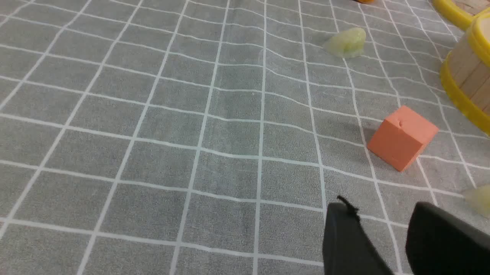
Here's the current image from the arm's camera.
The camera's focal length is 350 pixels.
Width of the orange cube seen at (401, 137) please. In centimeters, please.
3.7
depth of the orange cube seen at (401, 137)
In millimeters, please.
275
